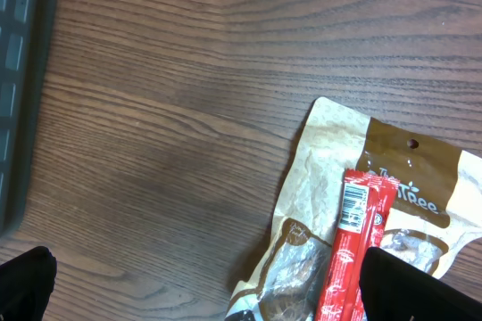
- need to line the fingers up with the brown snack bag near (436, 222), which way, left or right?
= right
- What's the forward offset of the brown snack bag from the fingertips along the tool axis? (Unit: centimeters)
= 9.5
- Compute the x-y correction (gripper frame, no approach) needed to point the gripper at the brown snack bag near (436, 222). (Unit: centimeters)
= right by 16.8; down by 5.7
